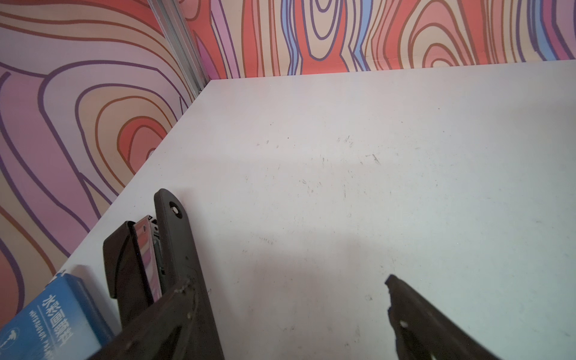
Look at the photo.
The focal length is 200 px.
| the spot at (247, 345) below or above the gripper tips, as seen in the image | below |
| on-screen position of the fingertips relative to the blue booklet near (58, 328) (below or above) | above |
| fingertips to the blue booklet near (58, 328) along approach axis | 2.3 cm |
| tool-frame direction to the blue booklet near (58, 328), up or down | down |
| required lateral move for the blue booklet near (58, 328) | left |
